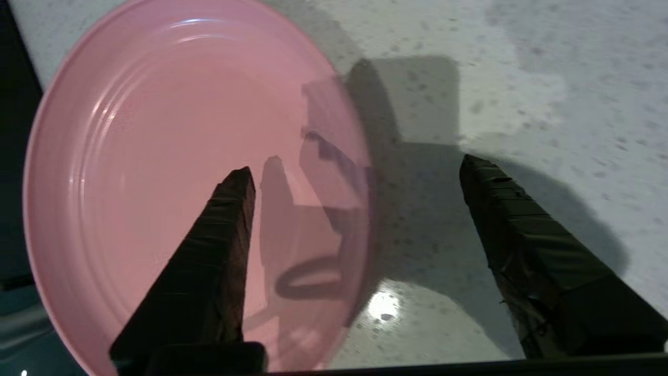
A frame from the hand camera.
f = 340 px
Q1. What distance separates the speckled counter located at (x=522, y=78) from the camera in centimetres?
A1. 14.4 cm

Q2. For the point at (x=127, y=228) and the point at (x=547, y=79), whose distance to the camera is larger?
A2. the point at (x=127, y=228)

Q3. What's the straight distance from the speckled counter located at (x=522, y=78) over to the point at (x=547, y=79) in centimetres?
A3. 1.0 cm

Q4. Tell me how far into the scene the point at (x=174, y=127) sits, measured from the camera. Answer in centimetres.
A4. 20.8 cm

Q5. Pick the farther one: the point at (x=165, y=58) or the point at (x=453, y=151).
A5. the point at (x=165, y=58)

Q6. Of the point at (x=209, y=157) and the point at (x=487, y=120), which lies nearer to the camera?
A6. the point at (x=487, y=120)

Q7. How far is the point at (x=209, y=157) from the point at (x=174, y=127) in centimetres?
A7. 3.3 cm

